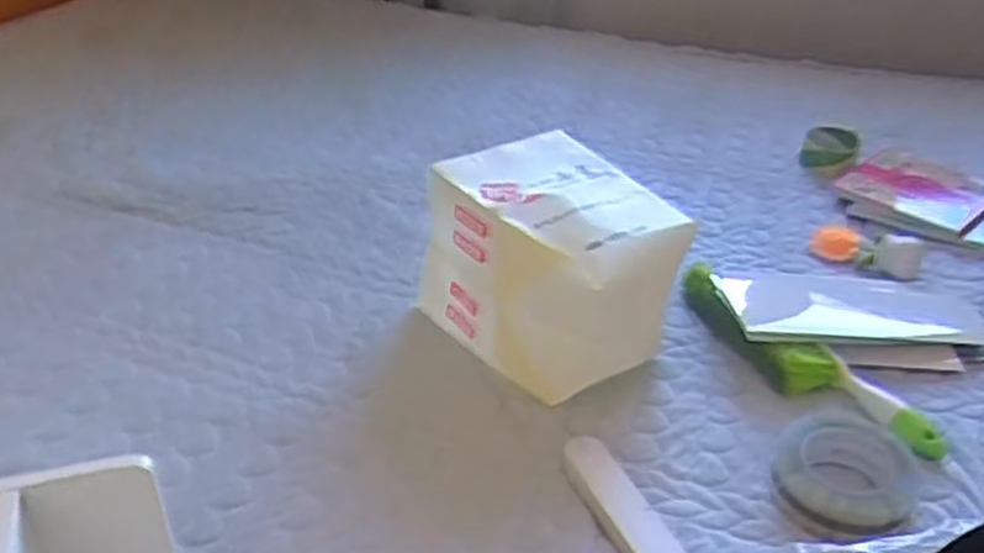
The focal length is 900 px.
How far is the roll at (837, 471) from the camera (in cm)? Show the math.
Edge pixels: (772, 474), (919, 474)
True size ≈ 13.2 cm
Size in the image = 919 - 772 = 147 px
Depth = focal length · true size / size in the image = 900 · 13.2 / 147 = 80.8 cm
